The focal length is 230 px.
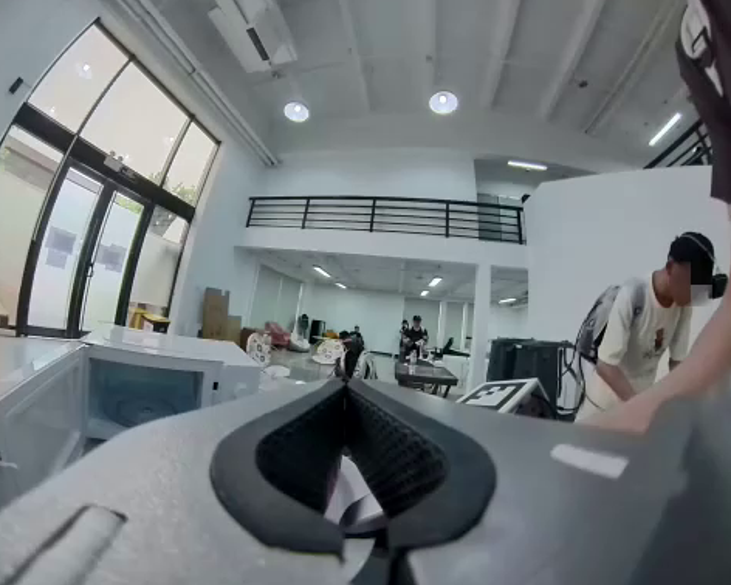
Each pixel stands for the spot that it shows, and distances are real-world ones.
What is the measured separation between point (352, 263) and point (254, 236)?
6.955 feet

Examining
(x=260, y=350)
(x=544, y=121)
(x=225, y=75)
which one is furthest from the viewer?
(x=544, y=121)

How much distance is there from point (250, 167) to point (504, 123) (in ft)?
18.48

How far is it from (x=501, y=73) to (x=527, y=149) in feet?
5.18

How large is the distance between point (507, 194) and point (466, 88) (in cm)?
226.2

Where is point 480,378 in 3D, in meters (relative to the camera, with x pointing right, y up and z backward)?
(1.968, -1.489, -3.749)

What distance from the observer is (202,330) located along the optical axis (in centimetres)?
373.1

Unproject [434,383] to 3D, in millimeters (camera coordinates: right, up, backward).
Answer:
(690, -911, -2263)

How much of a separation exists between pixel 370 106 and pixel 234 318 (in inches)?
208.22

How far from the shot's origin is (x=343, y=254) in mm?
4291

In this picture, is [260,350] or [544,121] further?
[544,121]

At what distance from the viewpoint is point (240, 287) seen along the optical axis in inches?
184.25

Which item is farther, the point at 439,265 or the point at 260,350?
the point at 439,265

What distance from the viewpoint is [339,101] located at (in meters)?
3.85

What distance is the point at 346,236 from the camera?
13.897 feet

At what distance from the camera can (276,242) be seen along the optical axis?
4.36 meters

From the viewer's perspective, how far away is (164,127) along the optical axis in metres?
2.55

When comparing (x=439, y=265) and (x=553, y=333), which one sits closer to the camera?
(x=553, y=333)

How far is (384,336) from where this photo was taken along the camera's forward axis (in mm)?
5718

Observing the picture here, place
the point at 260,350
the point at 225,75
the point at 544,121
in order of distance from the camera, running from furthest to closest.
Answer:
the point at 544,121, the point at 225,75, the point at 260,350

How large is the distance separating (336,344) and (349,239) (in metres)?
1.97

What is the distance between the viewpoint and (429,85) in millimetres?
3370

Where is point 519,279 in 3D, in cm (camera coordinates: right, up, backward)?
(305.6, 20.9, -422.6)
